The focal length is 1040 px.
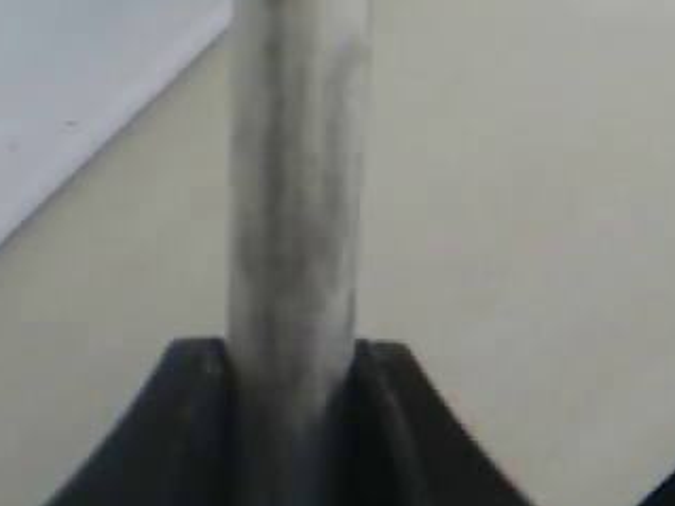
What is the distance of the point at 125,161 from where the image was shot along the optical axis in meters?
0.30

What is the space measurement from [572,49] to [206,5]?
0.11 meters

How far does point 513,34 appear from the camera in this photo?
31.8 cm

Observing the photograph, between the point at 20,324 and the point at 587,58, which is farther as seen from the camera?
the point at 587,58

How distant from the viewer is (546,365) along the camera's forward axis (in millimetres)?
320

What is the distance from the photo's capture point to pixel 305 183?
100 mm

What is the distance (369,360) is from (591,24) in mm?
239

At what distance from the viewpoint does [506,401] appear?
0.32 m

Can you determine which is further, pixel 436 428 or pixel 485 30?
pixel 485 30

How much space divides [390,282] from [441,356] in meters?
0.03

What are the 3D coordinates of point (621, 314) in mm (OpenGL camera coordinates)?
(85, -18, -324)

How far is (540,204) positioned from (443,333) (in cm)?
4.9

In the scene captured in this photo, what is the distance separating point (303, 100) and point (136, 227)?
21.0 cm

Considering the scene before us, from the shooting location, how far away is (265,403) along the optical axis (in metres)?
0.11

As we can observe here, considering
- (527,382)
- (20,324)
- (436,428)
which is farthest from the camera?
(527,382)

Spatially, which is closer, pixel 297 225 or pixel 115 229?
pixel 297 225

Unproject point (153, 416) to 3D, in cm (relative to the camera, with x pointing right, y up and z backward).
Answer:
(-1.7, -1.5, -9.7)

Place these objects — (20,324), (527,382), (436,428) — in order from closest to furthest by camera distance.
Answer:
(436,428) → (20,324) → (527,382)

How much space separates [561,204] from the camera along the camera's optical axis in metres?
0.32

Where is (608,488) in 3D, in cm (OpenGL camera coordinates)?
(8.0, -6.8, -32.4)

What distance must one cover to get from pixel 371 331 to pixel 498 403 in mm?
43

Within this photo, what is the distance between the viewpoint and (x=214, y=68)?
0.30 meters

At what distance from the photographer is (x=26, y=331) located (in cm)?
29.5
